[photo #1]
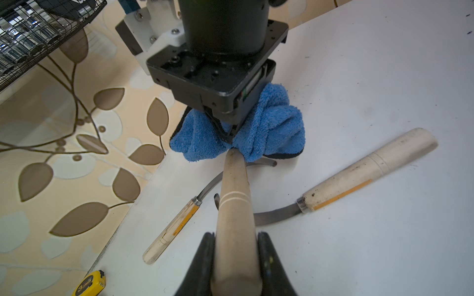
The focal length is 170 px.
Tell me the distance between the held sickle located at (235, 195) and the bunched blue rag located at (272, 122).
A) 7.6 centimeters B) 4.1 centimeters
A) 7.6 centimeters

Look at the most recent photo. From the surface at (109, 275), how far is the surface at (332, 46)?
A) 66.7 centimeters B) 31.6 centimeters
A) 66.7 centimeters

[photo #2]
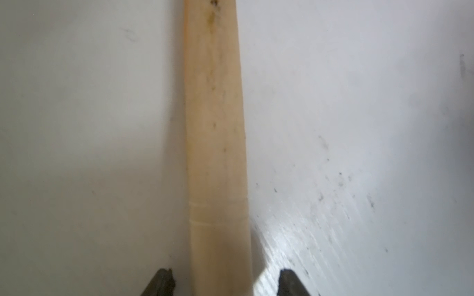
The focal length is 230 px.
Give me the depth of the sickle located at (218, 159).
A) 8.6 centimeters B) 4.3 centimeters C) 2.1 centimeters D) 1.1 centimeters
A) 8.6 centimeters

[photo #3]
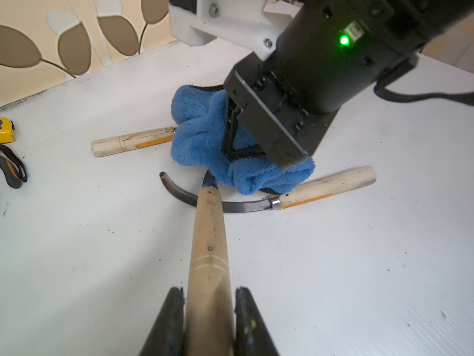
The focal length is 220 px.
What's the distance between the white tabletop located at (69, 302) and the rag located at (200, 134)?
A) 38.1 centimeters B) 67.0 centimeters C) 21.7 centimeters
C) 21.7 centimeters

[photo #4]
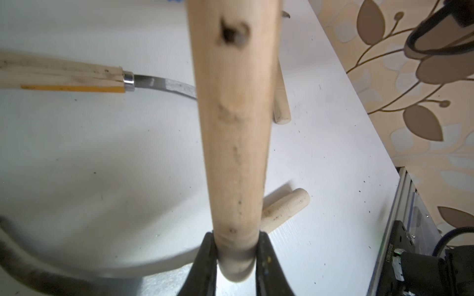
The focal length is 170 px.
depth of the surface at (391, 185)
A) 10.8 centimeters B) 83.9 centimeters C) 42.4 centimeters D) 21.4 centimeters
C) 42.4 centimeters

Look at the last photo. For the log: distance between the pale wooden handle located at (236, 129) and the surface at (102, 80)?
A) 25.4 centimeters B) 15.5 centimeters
B) 15.5 centimeters

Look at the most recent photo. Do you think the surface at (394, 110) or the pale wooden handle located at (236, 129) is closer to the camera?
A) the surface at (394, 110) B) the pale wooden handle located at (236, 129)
B) the pale wooden handle located at (236, 129)

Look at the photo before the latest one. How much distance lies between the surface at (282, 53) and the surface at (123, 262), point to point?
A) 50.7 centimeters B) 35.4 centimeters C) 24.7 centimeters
C) 24.7 centimeters

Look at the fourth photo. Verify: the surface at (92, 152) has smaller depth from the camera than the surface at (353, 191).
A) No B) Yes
B) Yes

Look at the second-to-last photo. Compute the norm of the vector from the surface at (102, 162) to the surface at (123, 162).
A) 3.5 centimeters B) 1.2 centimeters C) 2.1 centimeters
A) 3.5 centimeters

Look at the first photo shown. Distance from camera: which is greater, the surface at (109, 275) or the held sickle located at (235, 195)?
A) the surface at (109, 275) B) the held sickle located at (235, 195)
A) the surface at (109, 275)

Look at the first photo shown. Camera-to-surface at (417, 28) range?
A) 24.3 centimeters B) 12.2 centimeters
A) 24.3 centimeters

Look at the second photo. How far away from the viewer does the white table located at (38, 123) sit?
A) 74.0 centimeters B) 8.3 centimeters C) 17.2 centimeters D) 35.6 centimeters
B) 8.3 centimeters

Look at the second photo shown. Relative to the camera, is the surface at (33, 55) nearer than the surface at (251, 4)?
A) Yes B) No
A) Yes

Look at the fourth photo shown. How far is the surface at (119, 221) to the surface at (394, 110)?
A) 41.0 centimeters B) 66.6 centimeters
B) 66.6 centimeters

